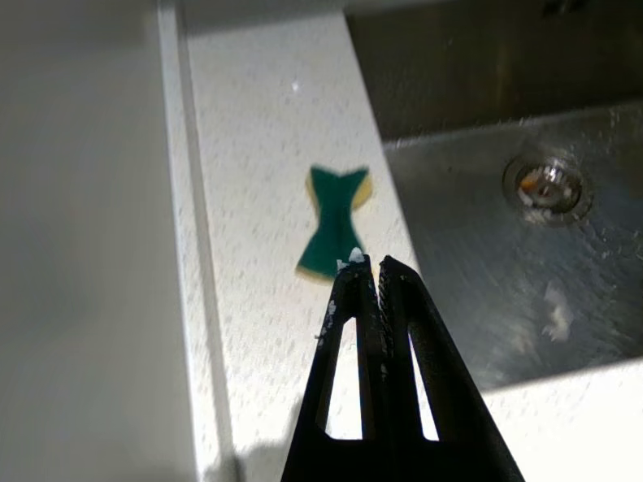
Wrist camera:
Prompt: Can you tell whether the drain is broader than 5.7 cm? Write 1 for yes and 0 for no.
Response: 1

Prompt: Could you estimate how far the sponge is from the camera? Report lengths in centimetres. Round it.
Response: From where the picture was taken, the sponge is about 41 cm away.

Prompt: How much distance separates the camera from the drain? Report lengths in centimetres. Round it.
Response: The drain is at a depth of 67 cm.

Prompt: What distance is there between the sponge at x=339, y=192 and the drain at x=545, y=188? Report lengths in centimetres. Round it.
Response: The distance of the sponge at x=339, y=192 from the drain at x=545, y=188 is about 38 cm.

